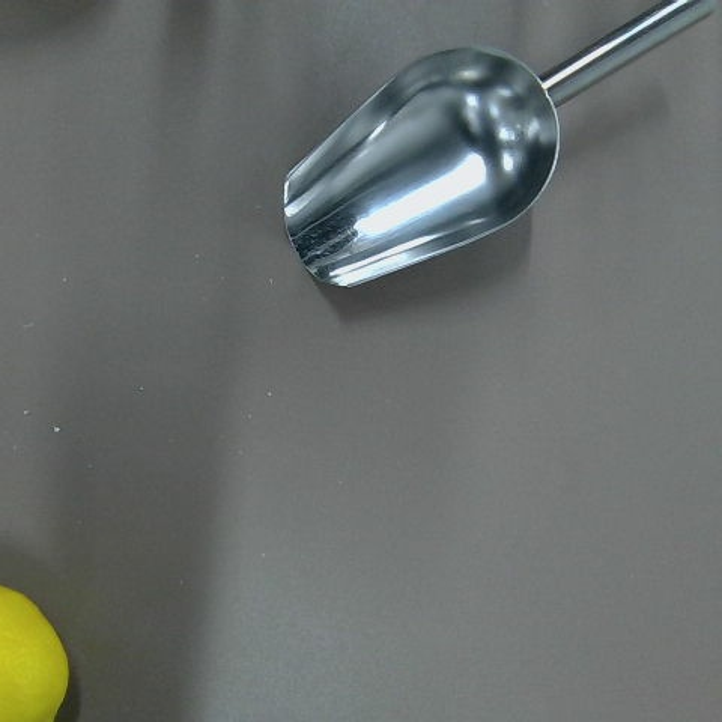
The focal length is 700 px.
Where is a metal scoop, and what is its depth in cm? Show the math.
Location: (448, 154)
Edges: (438, 53), (549, 176)
Span in pixels = √((549 - 438)² + (176 - 53)²) = 166 px
Physical span ≈ 8.5 cm
Depth = focal length × physical span / span in pixels = 700 × 8.5 / 166 = 35.8 cm
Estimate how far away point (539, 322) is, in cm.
37.9
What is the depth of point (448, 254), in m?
0.382
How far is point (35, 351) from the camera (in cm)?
38.2
